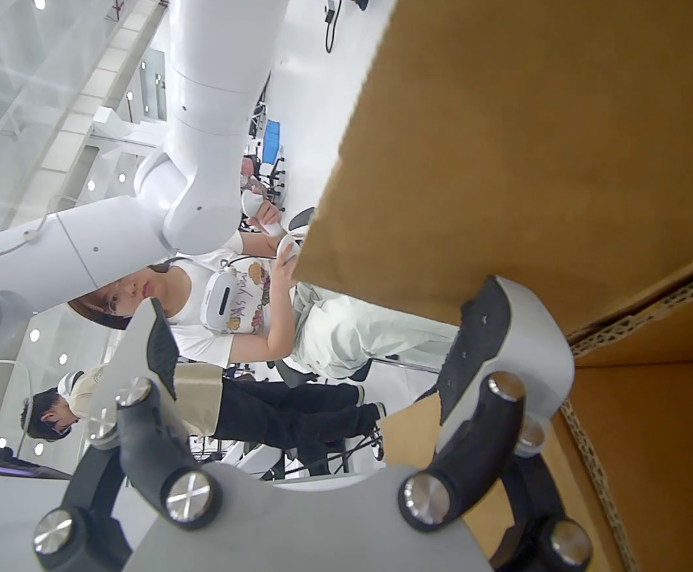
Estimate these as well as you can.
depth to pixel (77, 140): 4.3 m
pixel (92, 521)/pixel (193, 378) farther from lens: pixel (193, 378)
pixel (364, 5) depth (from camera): 2.1 m
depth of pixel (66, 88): 4.2 m
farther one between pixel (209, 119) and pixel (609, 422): pixel (209, 119)
